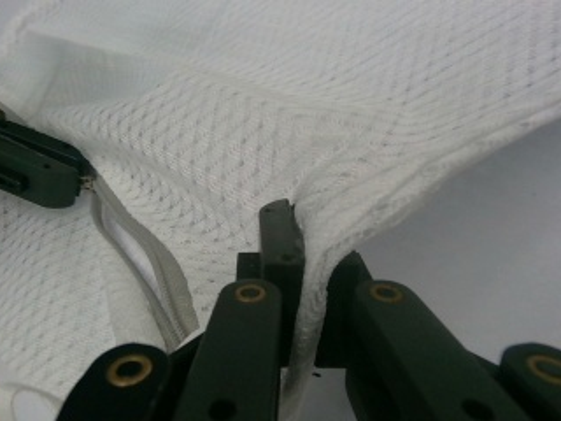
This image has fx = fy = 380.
depth of the point at (x=223, y=321) (mm) = 65
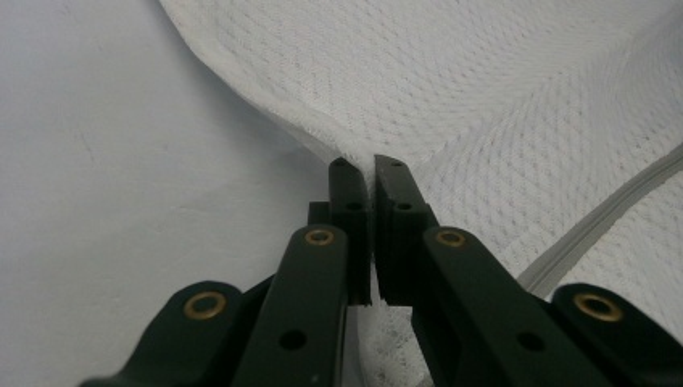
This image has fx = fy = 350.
depth of the point at (x=345, y=115) (mm) = 130
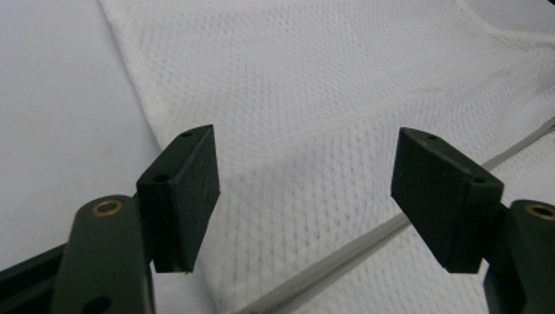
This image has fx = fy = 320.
depth of the point at (x=67, y=120) (mm) = 180
